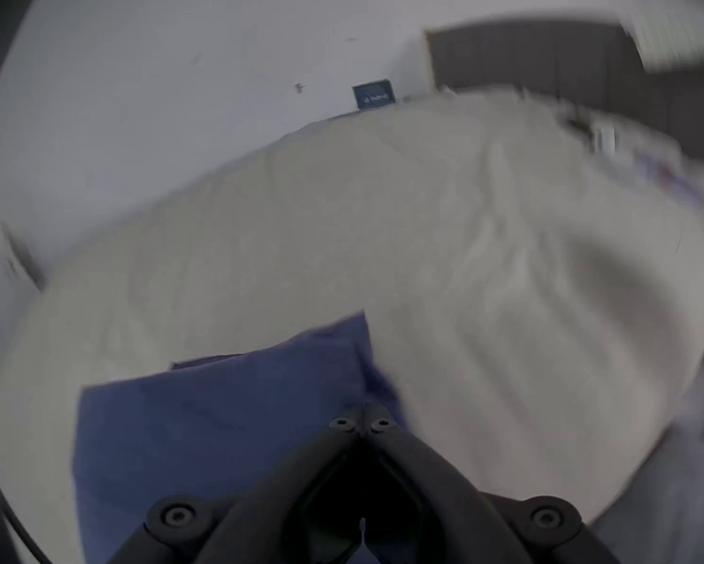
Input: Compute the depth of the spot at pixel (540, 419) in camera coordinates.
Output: approx. 12.4 centimetres
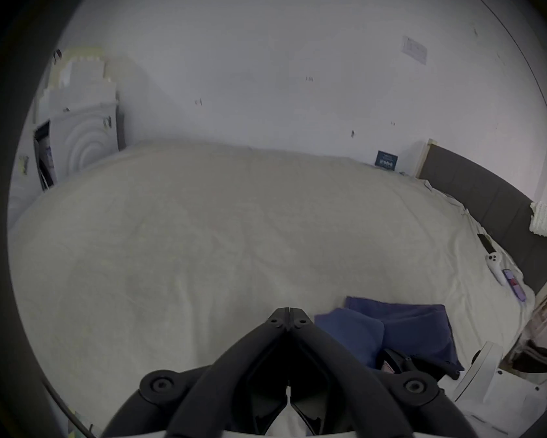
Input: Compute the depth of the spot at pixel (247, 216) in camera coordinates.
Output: approx. 37.8 centimetres
